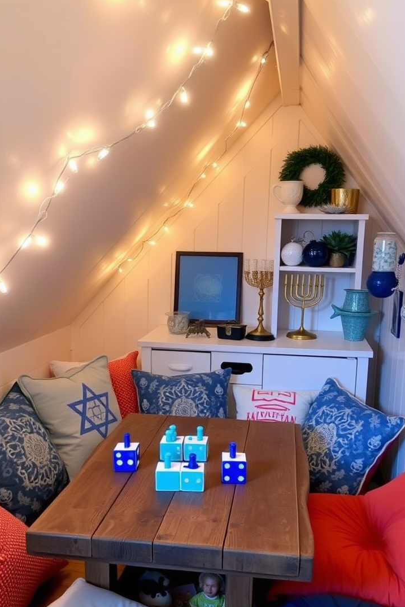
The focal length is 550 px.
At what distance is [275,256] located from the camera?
2.80m

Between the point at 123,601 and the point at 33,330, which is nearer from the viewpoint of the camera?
the point at 123,601

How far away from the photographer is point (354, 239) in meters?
2.81

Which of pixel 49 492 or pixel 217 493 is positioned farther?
pixel 49 492

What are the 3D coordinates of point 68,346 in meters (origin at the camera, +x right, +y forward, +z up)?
(-0.81, 3.26, -0.26)

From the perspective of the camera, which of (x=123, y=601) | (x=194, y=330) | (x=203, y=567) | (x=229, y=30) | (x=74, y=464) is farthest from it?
(x=194, y=330)

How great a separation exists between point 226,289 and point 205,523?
1.92 metres

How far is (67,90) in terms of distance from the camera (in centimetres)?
131

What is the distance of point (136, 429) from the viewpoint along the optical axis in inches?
78.7

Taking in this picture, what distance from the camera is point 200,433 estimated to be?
1.68 metres

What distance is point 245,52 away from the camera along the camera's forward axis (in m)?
2.28

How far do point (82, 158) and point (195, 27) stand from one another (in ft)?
1.71

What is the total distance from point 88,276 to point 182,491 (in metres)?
1.47

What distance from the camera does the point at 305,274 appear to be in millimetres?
3034

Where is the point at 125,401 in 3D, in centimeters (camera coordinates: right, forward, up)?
(-38, 267, -49)

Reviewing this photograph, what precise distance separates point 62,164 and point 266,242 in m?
1.76

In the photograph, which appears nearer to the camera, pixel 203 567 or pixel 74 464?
pixel 203 567

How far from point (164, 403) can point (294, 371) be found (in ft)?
2.12

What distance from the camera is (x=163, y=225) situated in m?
3.19

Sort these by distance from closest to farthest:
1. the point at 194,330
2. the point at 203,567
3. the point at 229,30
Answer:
the point at 203,567 → the point at 229,30 → the point at 194,330

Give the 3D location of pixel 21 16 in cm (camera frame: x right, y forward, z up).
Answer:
(-34, 104, 53)

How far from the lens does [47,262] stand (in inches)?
81.5

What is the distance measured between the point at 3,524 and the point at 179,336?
1.39 metres
